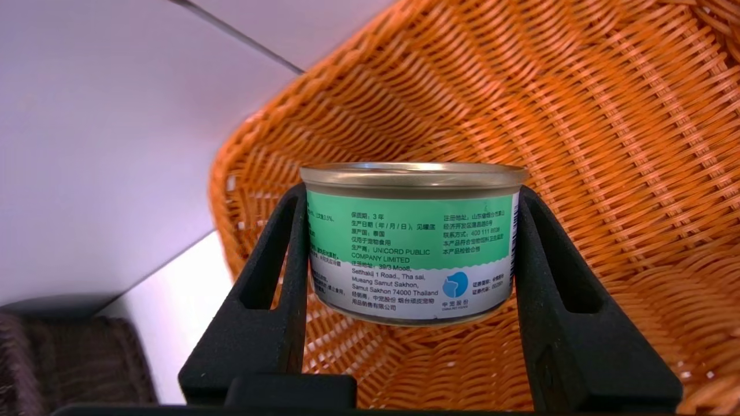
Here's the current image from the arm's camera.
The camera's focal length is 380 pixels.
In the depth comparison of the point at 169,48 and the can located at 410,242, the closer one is the can located at 410,242.
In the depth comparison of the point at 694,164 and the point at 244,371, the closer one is the point at 244,371.
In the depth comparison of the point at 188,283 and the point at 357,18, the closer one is the point at 357,18.
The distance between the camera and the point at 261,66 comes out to 17.6 cm.
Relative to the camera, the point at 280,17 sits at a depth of 15.6 cm.
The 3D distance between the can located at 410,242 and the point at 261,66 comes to 12.9 cm.
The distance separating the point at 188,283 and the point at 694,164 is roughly 38.3 cm.
